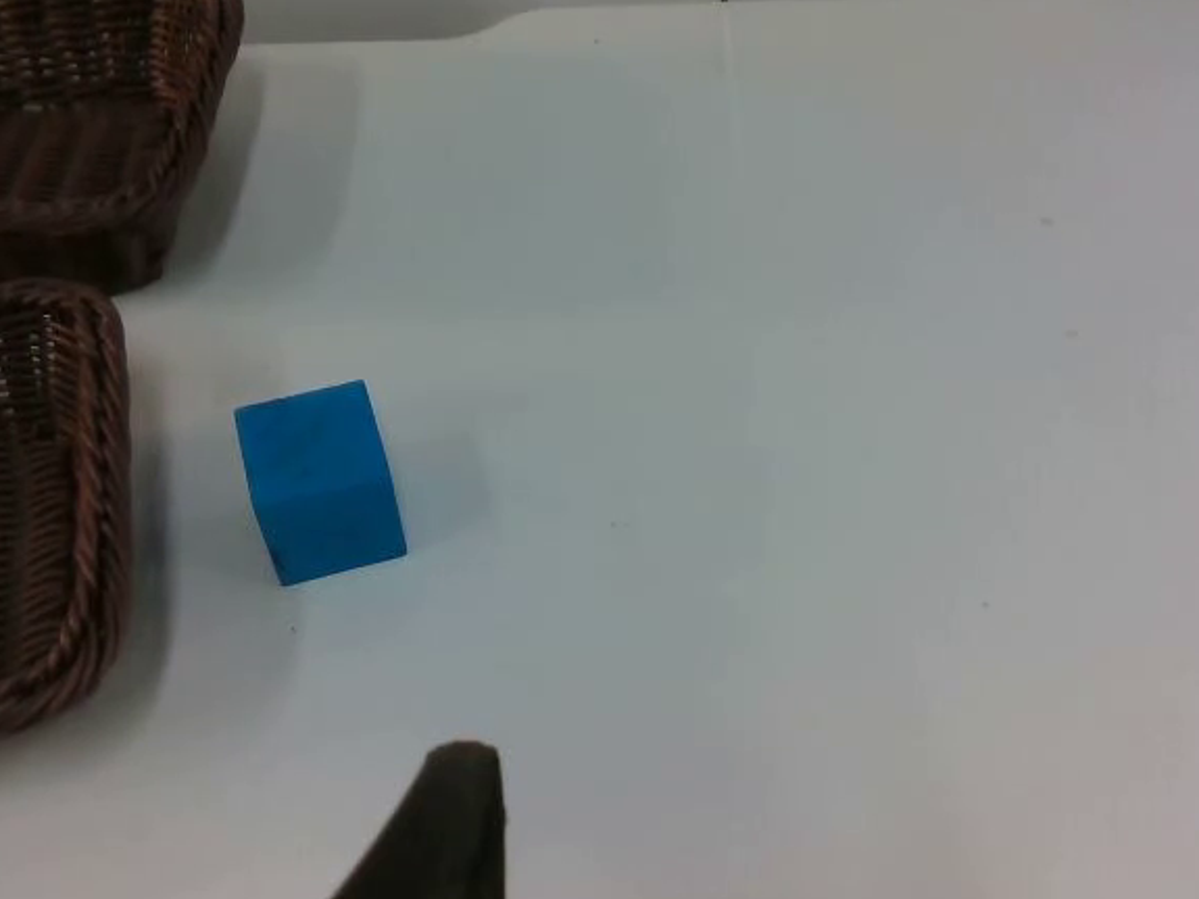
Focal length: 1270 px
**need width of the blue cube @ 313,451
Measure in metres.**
0.048

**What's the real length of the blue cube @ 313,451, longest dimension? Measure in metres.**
0.067

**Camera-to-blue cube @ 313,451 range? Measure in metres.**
0.451

